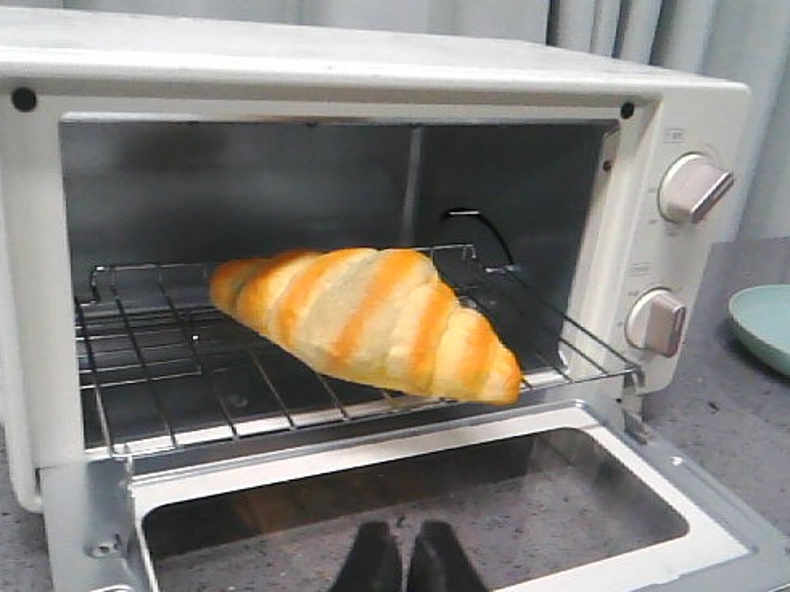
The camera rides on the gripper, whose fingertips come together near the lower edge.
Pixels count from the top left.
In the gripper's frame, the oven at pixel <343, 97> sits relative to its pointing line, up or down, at 5.7 cm up.
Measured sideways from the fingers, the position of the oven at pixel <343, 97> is 2.2 cm left.
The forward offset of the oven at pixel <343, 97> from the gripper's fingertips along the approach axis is 23.0 cm.
